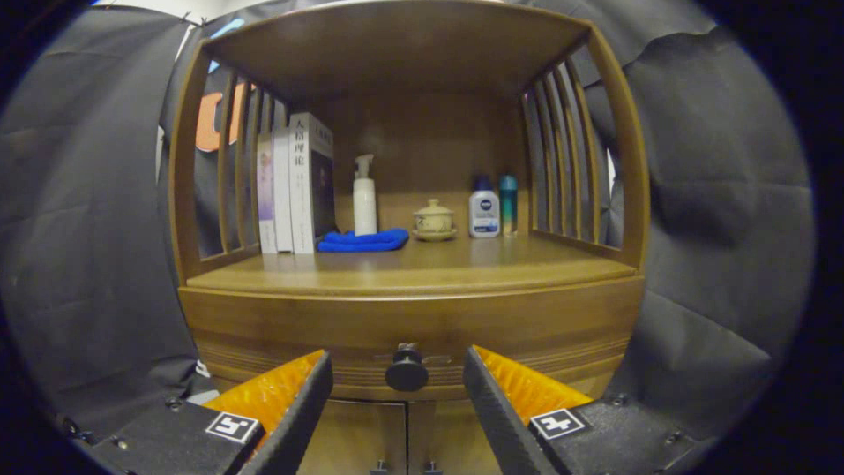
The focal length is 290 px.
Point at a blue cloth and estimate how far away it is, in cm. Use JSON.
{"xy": [388, 239], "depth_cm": 51.4}
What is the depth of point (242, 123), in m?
0.455
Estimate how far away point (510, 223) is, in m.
0.606
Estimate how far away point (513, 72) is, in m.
0.453
